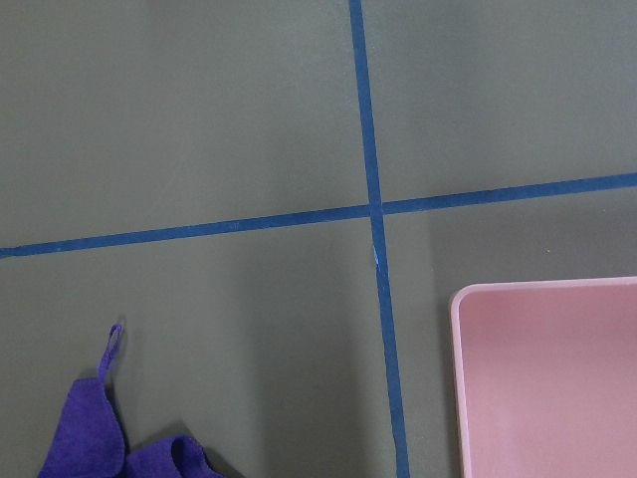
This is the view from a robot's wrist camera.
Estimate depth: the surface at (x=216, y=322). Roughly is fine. 39 centimetres
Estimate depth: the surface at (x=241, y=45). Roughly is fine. 40 centimetres
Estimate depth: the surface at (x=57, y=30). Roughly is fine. 43 centimetres
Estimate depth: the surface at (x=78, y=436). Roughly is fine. 40 centimetres
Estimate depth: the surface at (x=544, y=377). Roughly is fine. 34 centimetres
